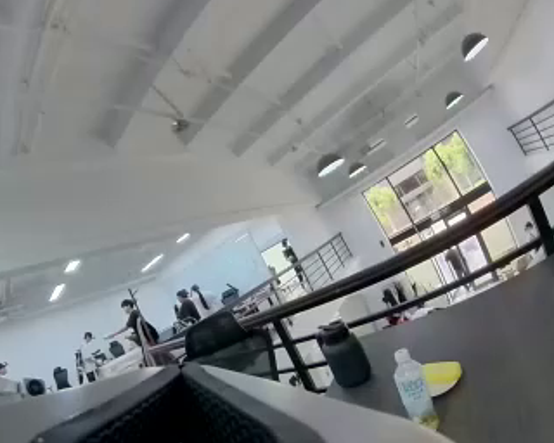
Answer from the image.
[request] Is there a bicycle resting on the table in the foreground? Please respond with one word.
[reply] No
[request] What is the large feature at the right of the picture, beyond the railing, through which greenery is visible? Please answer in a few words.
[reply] A tall, dark-framed window
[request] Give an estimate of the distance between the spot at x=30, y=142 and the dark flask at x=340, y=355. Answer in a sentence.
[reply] The real-world distance between the spot at x=30, y=142 and the dark flask at x=340, y=355 is approximately 2.80 m.
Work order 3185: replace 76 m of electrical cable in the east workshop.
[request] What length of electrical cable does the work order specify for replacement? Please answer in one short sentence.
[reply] The work order specifies 76 m of electrical cable.
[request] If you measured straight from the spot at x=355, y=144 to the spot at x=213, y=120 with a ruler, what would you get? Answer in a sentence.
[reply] Taking depth into account, the spot at x=355, y=144 and the spot at x=213, y=120 are 3.83 m apart.
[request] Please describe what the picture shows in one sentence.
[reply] The picture shows a tilted view of a bright, high-ceilinged indoor space with several people in the background, a dark railing, and a dark table holding two bottles and a yellow object.
